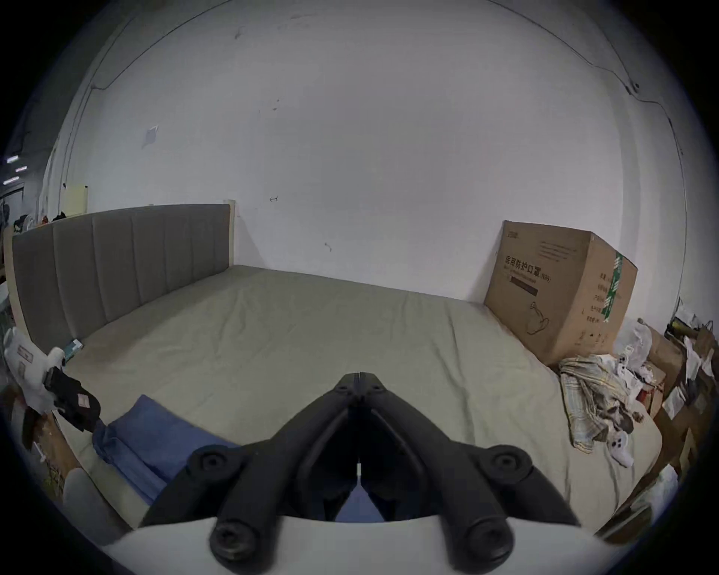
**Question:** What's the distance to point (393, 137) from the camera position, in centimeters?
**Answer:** 87.8cm

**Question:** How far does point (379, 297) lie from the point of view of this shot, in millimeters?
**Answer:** 945mm

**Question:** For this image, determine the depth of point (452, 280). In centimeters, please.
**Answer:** 108.0cm

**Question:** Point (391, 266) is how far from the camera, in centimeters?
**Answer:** 108.2cm

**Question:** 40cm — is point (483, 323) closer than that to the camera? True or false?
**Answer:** False

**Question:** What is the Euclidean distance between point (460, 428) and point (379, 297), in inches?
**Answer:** 26.5in

